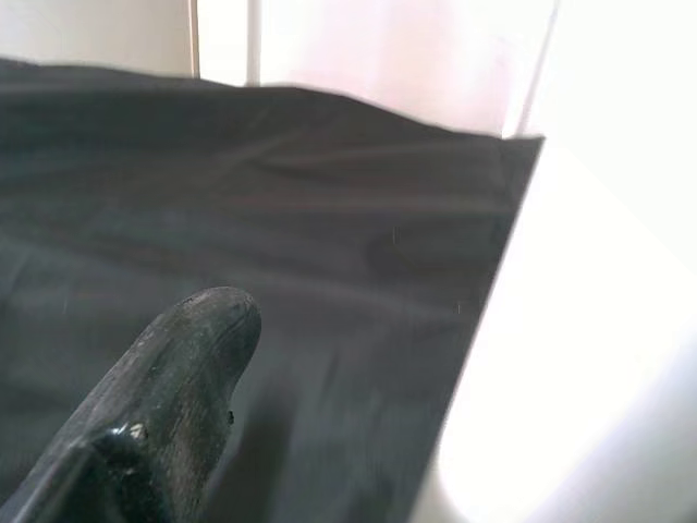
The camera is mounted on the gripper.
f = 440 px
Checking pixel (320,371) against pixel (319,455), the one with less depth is pixel (319,455).
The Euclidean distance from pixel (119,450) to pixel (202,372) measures 0.7in.
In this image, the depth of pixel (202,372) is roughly 2.8in.
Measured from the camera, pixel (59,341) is 5.6in away.
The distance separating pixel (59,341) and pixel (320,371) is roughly 3.4in.
